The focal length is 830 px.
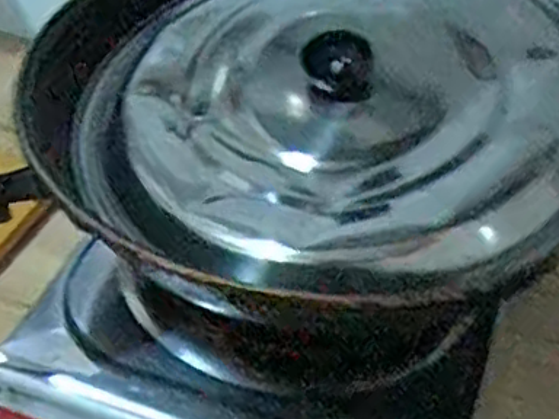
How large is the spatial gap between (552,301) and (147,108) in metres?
0.33

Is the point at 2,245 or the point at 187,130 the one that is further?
the point at 2,245

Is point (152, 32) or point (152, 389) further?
point (152, 32)

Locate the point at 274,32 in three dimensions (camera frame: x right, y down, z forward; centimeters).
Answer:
(-0.3, -11.1, 52.6)

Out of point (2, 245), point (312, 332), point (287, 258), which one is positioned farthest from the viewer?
point (2, 245)

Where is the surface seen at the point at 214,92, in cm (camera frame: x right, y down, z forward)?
(-4.0, -7.2, 51.2)

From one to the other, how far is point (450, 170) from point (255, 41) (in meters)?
0.16

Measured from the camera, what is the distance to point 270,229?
0.45m

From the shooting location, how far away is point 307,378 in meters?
0.48

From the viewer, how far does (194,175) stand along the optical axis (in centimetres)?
47.3

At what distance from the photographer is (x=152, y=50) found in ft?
1.80

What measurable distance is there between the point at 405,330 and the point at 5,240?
35.4 centimetres

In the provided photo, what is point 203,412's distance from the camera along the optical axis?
19.21 inches

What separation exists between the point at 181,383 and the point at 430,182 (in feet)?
0.62

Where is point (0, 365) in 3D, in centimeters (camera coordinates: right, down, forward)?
(-16.7, 9.4, 49.5)

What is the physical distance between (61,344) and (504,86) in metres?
0.31

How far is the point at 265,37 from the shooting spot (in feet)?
1.73

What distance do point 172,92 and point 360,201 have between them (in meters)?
0.14

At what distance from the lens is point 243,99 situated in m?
0.51

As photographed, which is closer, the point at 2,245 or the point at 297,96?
the point at 297,96

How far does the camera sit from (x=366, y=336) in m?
0.48

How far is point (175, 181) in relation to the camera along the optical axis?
465mm

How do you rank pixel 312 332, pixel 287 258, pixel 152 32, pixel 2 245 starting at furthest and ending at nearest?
pixel 2 245 > pixel 152 32 > pixel 312 332 > pixel 287 258
